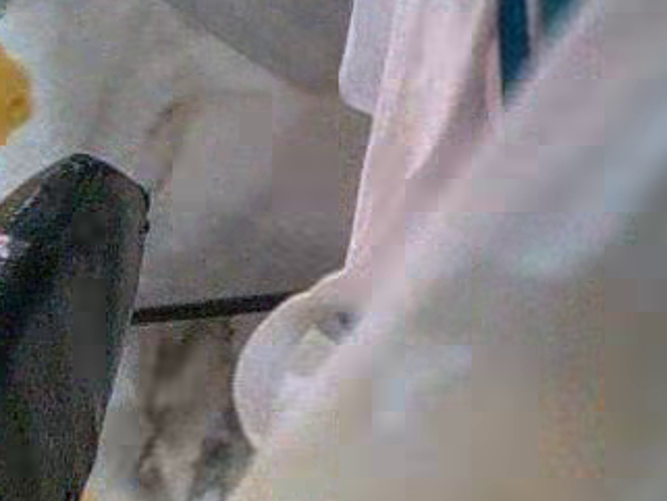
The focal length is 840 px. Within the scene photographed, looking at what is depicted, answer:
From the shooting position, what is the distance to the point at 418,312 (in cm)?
7.8

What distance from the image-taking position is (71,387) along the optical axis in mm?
78

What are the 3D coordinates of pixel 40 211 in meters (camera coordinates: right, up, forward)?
(-0.027, 0.004, 0.079)

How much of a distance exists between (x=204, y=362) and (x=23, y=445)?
0.77 meters

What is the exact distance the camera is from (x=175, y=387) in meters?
0.82

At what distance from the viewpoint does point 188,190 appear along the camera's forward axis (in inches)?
35.01

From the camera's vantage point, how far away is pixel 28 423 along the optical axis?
0.07 meters

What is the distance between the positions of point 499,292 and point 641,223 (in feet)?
0.04

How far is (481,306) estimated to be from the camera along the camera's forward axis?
7.4 centimetres

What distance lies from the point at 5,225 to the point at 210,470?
29.31 inches

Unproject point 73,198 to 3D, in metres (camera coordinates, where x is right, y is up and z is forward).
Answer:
(-0.025, 0.005, 0.082)

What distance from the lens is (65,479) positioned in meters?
0.08

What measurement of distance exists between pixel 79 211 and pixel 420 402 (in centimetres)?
3.7

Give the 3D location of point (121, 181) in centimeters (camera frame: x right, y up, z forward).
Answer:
(-2.4, 0.8, 9.5)

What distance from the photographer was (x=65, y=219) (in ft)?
0.26

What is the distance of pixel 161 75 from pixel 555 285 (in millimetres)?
930

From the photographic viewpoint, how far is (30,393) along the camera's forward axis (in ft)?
0.23
